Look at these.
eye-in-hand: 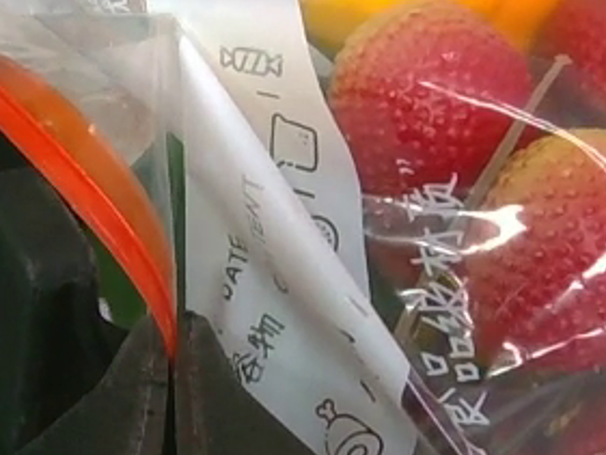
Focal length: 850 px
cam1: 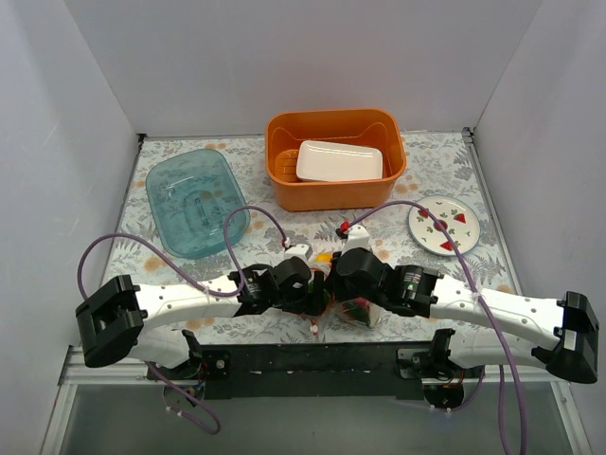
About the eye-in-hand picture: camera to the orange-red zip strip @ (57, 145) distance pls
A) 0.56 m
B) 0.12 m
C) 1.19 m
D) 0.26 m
B

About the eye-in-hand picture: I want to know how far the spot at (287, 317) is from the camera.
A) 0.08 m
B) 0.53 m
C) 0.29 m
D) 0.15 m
D

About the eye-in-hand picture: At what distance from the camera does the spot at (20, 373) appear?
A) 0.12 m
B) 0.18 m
A

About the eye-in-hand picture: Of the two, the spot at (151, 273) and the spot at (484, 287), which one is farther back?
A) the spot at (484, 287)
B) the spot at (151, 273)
A

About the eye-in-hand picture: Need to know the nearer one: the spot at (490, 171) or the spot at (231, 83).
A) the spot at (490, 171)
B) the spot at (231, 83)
B

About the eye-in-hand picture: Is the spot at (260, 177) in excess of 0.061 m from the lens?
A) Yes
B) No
A

